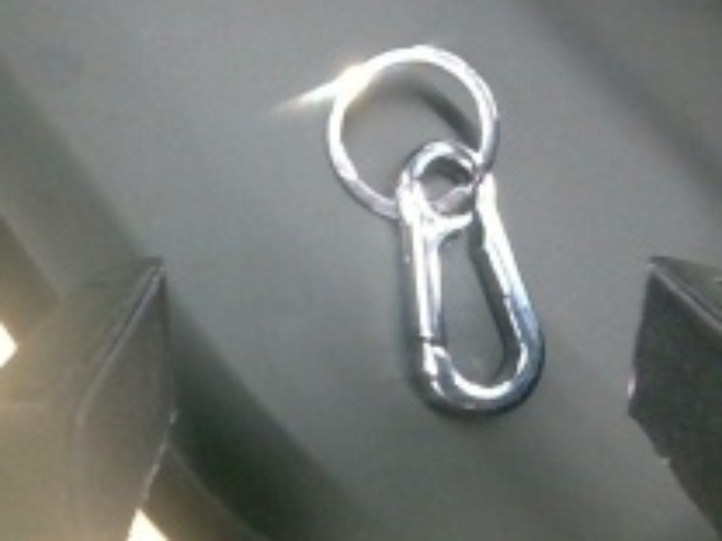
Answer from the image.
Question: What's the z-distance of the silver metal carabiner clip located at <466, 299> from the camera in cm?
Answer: 14.0

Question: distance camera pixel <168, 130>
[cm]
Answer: 14.1

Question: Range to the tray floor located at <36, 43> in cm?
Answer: 14.1

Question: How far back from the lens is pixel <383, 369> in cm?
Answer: 13.9

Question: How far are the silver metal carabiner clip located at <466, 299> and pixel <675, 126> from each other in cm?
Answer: 5.2

